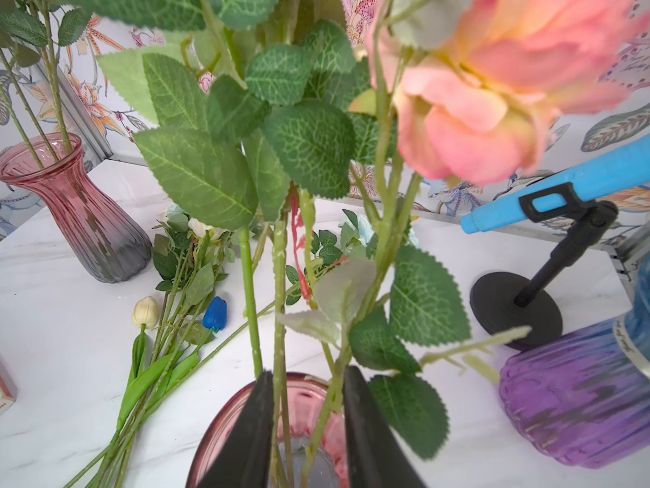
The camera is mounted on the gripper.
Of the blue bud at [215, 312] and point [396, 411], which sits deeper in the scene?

blue bud at [215, 312]

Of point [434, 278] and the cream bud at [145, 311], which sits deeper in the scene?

cream bud at [145, 311]

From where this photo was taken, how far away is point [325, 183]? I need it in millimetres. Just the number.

94

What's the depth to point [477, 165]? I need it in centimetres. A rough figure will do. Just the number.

7

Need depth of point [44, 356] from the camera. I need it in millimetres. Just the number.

380

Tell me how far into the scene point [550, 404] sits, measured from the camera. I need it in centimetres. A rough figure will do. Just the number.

30

